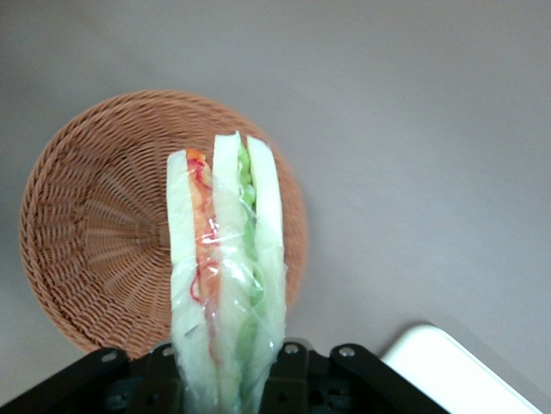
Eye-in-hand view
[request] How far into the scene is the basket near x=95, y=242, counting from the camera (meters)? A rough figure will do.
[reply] 0.38 meters, roughly.
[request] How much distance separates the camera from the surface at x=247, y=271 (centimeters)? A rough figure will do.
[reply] I'd say 12 centimeters.
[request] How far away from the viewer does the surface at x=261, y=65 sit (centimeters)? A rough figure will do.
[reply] Roughly 37 centimeters.
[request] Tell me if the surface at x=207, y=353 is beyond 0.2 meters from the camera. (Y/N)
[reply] N.
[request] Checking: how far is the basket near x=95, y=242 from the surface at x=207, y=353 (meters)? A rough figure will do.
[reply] 0.33 meters or so.
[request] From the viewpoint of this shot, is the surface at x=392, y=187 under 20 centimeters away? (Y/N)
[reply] N.
